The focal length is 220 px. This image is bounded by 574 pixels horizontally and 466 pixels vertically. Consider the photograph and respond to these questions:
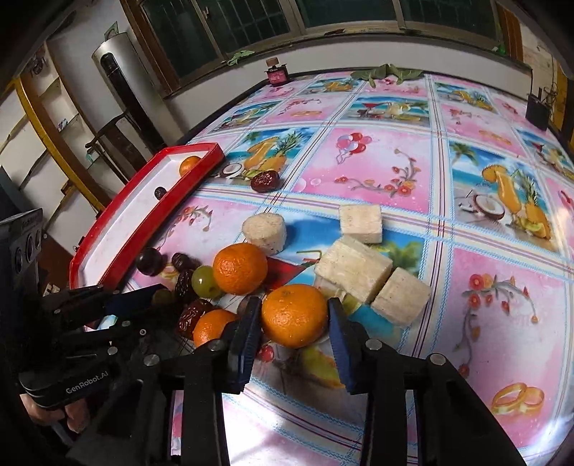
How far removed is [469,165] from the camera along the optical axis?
15.8 cm

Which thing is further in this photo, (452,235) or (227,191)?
(227,191)

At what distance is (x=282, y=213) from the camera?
188 millimetres

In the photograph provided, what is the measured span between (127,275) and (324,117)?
0.336 m

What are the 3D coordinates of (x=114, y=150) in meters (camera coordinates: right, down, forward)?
(-1.333, -0.722, 1.122)

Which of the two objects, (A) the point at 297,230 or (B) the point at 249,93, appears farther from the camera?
(B) the point at 249,93

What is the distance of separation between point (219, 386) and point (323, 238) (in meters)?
0.122

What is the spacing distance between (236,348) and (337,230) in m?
0.113

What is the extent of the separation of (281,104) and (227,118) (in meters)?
0.134

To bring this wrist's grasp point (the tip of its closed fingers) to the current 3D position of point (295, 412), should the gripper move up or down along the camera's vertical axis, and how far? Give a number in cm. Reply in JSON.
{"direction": "down", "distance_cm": 5.4}

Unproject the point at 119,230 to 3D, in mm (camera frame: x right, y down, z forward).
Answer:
(-284, -27, 279)

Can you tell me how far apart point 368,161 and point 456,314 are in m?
0.159

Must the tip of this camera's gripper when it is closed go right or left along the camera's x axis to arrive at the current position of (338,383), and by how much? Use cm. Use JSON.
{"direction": "right", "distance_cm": 2.4}

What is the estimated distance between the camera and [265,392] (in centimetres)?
10.8

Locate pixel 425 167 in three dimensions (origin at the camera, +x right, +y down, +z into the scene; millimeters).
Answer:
(125, -75, 172)

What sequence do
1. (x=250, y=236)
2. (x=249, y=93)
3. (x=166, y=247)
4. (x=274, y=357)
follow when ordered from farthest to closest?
(x=249, y=93)
(x=166, y=247)
(x=250, y=236)
(x=274, y=357)

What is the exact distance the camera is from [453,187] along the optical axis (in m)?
0.151

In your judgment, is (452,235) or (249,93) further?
(249,93)

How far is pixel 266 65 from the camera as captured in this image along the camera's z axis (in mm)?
1059

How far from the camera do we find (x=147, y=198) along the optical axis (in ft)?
0.995

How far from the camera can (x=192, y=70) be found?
127.7 cm

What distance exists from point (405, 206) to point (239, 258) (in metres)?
0.129

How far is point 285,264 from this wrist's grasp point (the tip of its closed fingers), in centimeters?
3.7

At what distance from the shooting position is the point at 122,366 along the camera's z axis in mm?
82

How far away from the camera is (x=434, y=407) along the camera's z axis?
0.043 metres

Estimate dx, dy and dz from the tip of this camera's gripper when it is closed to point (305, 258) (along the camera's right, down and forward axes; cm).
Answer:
(0.8, -2.8, 2.6)

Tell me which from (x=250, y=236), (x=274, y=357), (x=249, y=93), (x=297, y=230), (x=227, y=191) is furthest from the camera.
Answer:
(x=249, y=93)
